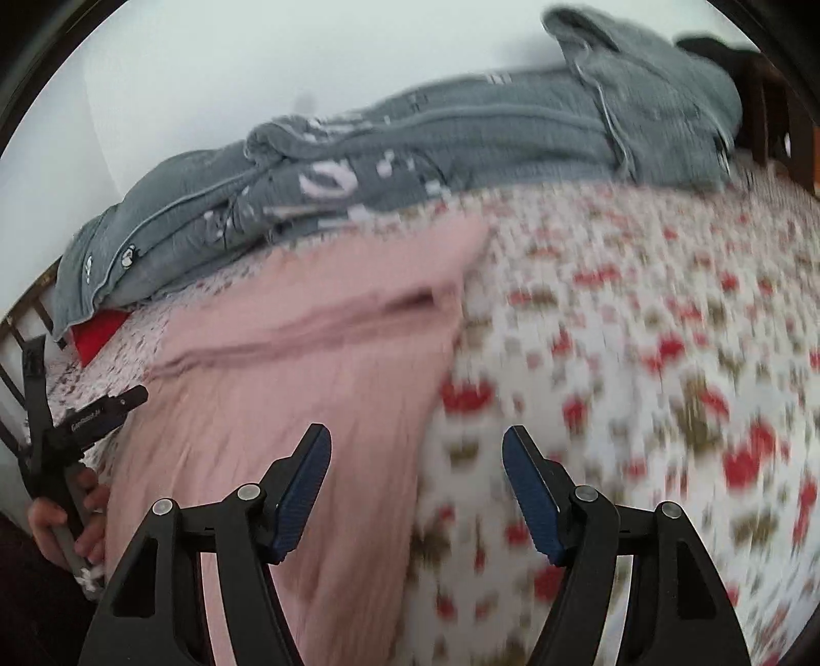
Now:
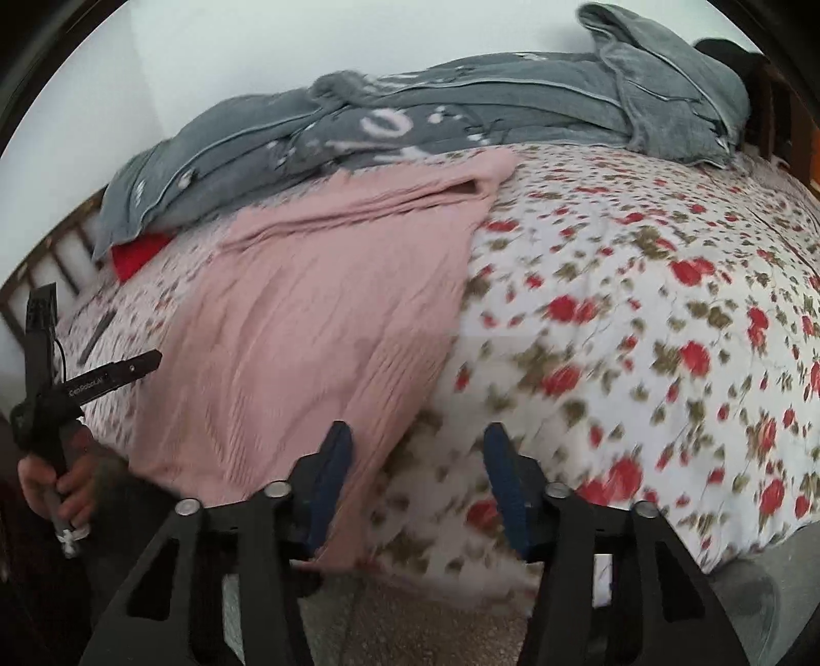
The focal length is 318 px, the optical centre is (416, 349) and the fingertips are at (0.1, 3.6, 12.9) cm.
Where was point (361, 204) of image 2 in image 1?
[284, 329]
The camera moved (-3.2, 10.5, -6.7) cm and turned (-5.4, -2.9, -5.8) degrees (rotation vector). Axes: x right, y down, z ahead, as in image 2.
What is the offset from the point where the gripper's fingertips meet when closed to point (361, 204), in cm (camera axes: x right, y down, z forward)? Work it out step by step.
Match in image 1: (284, 329)
Lens distortion: too large to triangulate
Depth ≈ 30.6 cm
Right of the camera ≈ -5.7 cm
Down from the camera ≈ -15.2 cm
Offset = (right, down, depth) - fingertips = (-5.7, -15.2, 30.6) - (0.1, 3.6, 12.9) = (-5.8, -18.8, 17.7) cm
Between the fingers? no
